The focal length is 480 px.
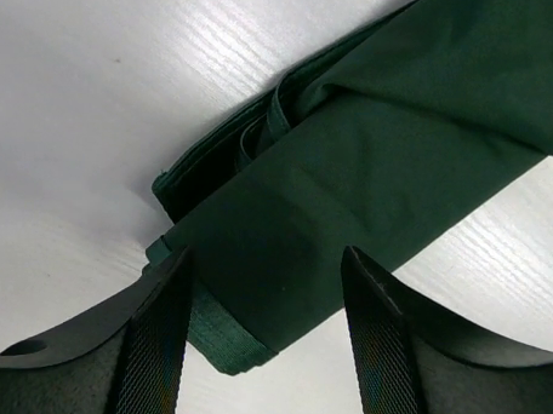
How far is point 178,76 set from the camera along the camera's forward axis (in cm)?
16.1

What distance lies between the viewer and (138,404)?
9.2 cm

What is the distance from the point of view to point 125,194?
16.9cm

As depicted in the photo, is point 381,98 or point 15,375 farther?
point 381,98

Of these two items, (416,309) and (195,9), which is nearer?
(416,309)

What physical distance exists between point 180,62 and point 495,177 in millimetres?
125

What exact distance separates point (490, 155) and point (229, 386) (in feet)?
0.475

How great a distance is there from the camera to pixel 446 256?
217mm

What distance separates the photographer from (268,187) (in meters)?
0.158

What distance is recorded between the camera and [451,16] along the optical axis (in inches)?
6.14

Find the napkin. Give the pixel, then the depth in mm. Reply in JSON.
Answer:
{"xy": [399, 139], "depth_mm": 165}

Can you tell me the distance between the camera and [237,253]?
161 millimetres

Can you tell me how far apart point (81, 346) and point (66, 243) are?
0.104m

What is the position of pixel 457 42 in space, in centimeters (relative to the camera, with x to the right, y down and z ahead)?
(6.0, -5.5, 15.7)

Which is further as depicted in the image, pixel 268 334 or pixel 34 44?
pixel 268 334

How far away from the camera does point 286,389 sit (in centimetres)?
21.9

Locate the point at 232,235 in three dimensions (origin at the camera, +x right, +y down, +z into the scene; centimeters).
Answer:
(-1.5, 0.9, 15.9)

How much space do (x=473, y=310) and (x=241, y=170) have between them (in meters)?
0.145
